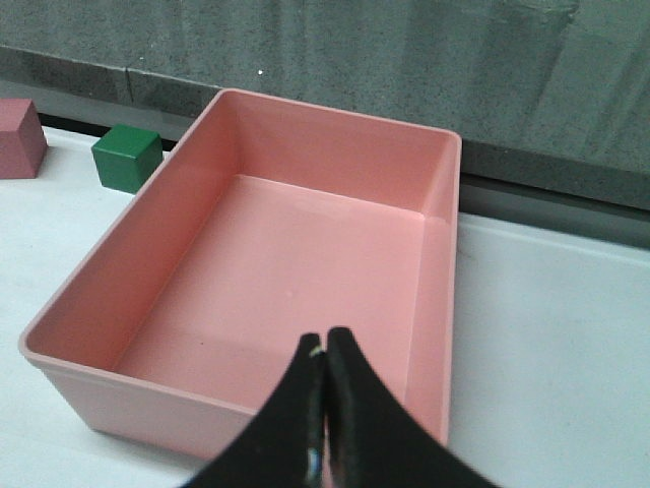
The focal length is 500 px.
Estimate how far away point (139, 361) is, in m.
0.382
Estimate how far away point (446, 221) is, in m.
0.418
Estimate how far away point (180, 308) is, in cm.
42.0
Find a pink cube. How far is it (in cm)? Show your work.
Position in the image: (23, 144)
Opposite edges: (23, 99), (23, 177)
Span in pixels = 177 - 99 = 78 px
Real span ≈ 8.1 cm
Distance from the camera = focal length * real span / span in pixels = 500 * 8.1 / 78 = 51.9 cm
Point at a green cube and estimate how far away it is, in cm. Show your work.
Position in the image: (127, 155)
Opposite edges: (118, 189), (132, 127)
Span in pixels = sqrt((132 - 118)^2 + (189 - 127)^2) = 64 px
Real span ≈ 6.6 cm
Distance from the camera = focal length * real span / span in pixels = 500 * 6.6 / 64 = 51.6 cm
